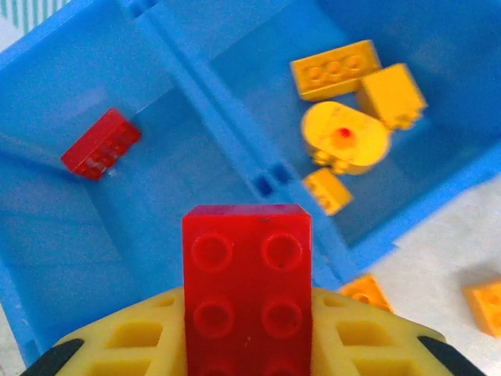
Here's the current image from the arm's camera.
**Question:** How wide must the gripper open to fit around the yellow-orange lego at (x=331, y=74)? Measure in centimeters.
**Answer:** about 3.7 centimeters

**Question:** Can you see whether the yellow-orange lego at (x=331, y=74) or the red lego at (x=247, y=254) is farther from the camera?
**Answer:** the yellow-orange lego

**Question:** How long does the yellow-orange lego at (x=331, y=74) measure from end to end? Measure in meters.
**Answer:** about 0.067 meters

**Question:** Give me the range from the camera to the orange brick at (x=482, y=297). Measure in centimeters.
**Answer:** about 20.5 centimeters

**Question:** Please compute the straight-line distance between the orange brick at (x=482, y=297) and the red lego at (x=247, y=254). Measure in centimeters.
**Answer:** about 21.5 centimeters

